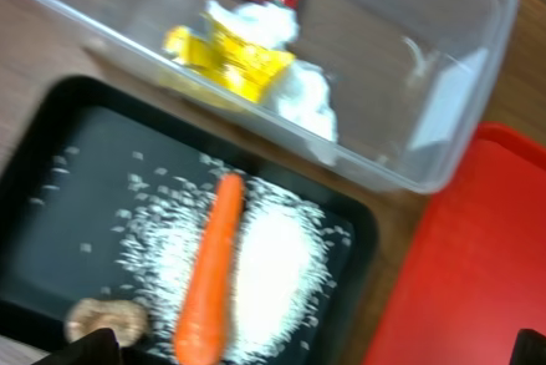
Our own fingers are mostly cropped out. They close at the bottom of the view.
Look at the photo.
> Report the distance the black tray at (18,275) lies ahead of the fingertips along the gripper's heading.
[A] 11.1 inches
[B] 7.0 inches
[B]
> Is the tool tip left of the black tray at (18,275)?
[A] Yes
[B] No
[B]
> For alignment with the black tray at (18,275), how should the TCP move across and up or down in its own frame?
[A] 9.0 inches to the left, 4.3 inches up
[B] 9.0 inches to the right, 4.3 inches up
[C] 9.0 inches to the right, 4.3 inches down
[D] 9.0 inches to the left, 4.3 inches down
[D]
